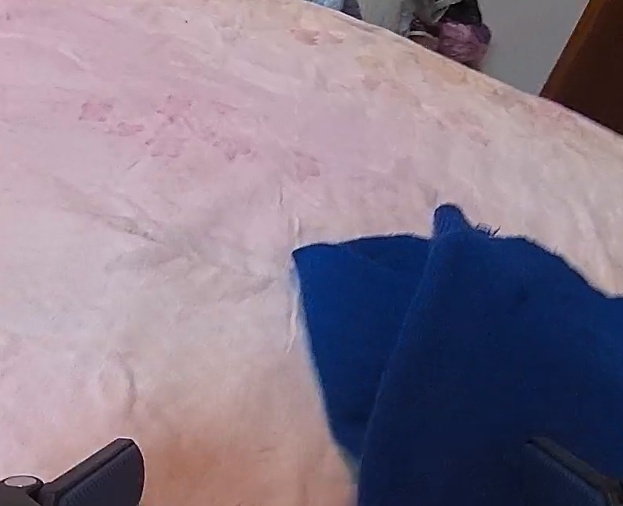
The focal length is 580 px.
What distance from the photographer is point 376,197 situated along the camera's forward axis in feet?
1.11

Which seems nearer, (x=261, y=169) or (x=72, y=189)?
(x=72, y=189)

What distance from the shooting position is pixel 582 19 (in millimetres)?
2100

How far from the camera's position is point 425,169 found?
0.39 metres

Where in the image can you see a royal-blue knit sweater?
(573, 377)

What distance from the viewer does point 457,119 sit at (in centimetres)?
50.7

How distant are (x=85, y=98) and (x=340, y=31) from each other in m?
0.36

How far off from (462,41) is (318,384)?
200.0 centimetres

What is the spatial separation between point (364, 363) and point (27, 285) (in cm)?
13.2

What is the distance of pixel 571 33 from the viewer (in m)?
2.15

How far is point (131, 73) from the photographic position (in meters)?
0.36

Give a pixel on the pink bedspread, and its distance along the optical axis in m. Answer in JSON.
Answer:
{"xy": [26, 221], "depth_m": 0.227}

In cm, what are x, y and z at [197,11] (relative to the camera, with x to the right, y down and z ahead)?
(-10.6, -22.6, 50.4)

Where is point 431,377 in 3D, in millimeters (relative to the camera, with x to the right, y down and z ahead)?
(42, 43, 199)

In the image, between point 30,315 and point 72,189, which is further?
point 72,189

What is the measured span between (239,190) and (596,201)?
346 millimetres

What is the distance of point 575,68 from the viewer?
7.204ft

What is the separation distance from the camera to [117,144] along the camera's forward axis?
292 mm

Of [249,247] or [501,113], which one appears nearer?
[249,247]
